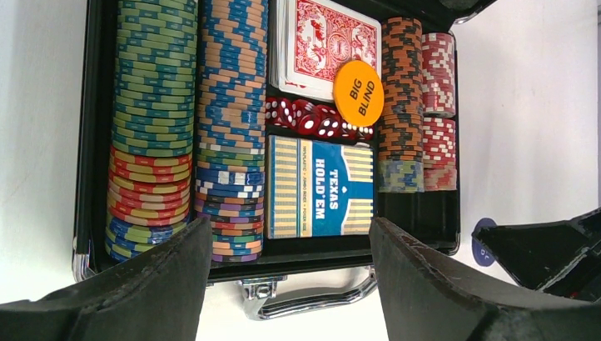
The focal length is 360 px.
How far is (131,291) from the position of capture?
7.6cm

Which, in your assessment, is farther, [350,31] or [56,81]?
[350,31]

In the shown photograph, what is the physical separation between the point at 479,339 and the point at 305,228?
0.582ft

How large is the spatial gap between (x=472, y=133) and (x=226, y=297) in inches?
12.91

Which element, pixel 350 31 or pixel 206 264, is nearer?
pixel 206 264

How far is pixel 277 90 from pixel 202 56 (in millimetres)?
55

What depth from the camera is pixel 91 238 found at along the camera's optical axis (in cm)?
16.3

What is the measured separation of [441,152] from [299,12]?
6.29 inches

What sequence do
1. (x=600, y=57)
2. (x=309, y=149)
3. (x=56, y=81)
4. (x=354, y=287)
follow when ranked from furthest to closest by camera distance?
(x=600, y=57), (x=354, y=287), (x=309, y=149), (x=56, y=81)

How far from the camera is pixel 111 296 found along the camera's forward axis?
0.071 meters

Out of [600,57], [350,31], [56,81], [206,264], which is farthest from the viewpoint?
[600,57]

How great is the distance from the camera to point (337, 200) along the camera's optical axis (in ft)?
0.830

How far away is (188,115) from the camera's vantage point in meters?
0.185

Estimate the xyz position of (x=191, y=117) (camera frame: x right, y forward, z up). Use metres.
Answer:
(-0.057, 0.187, 0.028)

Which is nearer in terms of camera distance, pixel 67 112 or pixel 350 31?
pixel 67 112

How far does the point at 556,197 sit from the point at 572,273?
1.062 ft

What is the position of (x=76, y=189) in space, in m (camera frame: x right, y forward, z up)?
(-0.107, 0.167, -0.009)

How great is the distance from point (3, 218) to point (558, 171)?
2.147 feet

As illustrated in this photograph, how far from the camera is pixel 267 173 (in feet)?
0.733

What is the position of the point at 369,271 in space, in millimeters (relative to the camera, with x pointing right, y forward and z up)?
(56, 290, -82)

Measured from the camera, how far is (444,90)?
305 millimetres

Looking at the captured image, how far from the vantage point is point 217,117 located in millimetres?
194

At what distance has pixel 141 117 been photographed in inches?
6.71
